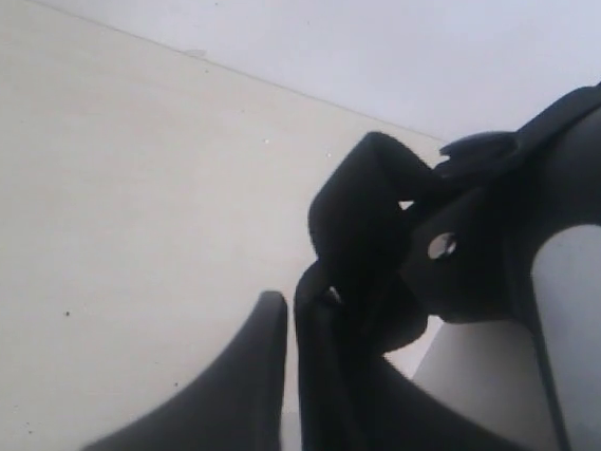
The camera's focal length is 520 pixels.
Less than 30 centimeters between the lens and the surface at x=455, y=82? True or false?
False

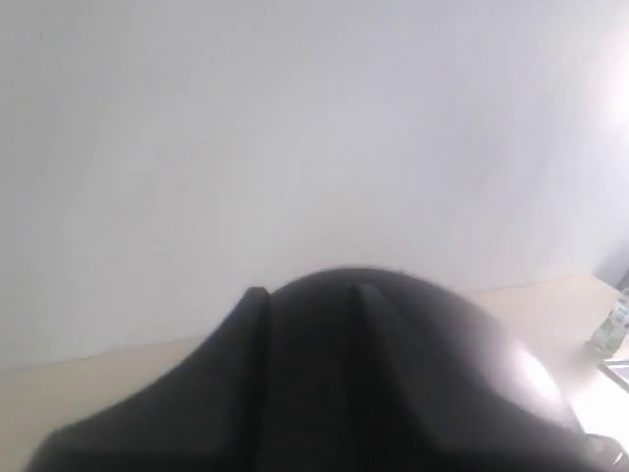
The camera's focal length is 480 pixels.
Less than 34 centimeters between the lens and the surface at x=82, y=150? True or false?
False

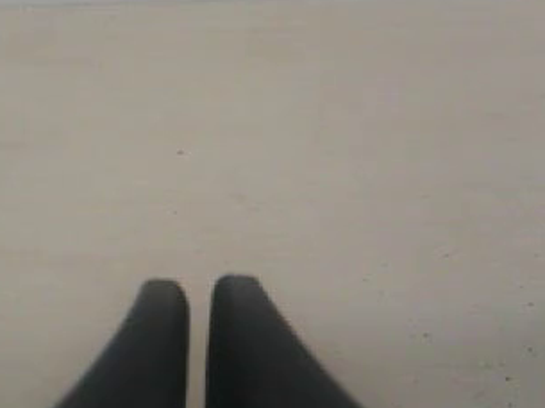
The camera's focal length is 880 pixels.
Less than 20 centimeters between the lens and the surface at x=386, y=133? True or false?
False

